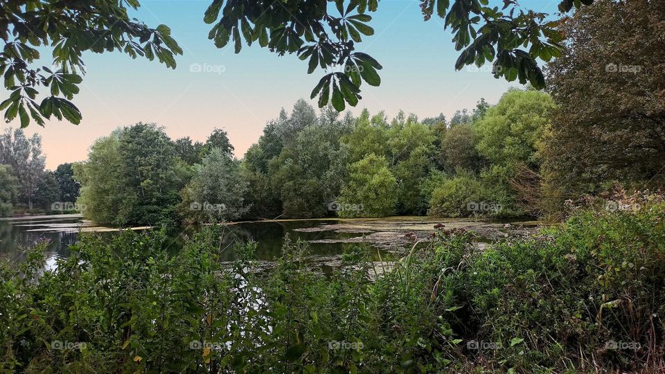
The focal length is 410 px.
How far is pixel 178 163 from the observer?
111ft

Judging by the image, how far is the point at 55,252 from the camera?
11.6 metres

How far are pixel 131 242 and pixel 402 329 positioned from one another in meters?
1.64

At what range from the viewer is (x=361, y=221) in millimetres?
24453

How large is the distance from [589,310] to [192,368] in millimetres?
2888

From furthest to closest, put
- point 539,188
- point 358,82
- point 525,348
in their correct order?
point 539,188, point 525,348, point 358,82

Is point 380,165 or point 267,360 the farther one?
point 380,165

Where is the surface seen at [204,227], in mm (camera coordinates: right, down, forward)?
(-718, 228, 2279)

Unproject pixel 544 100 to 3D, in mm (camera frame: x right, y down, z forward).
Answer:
(14420, -5924, 27656)

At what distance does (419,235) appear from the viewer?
922 cm

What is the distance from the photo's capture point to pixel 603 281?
9.35 ft

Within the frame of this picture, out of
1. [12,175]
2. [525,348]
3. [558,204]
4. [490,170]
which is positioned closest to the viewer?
[525,348]

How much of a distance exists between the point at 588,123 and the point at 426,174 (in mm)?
20338

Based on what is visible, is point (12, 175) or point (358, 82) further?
point (12, 175)

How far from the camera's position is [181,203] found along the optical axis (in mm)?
26016

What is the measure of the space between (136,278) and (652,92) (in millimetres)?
13412

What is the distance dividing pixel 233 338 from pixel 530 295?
223 centimetres

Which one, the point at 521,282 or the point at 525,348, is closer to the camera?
the point at 525,348

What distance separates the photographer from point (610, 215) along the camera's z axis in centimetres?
387

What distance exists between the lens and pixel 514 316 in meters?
2.55

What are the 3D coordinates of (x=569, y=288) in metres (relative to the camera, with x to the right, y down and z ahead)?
(1.80, 0.77, 3.07)

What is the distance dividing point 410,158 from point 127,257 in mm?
31598

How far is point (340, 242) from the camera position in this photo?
509 inches
